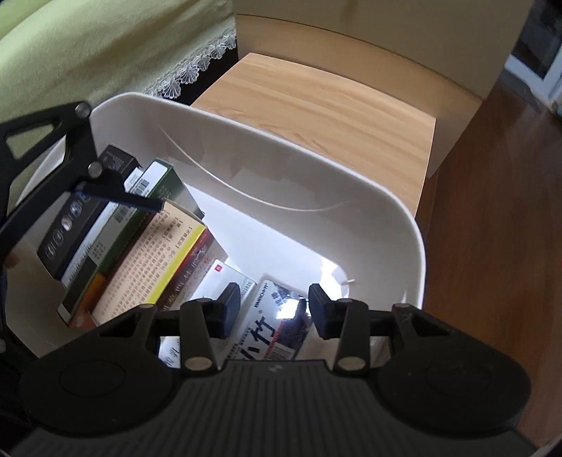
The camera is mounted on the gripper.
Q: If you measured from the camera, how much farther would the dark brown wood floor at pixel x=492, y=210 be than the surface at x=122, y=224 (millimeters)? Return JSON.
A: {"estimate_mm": 316}
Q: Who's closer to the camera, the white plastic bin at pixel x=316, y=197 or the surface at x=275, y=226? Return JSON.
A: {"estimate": "white plastic bin at pixel x=316, y=197"}
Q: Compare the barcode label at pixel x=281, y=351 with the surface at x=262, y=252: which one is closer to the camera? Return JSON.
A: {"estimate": "barcode label at pixel x=281, y=351"}
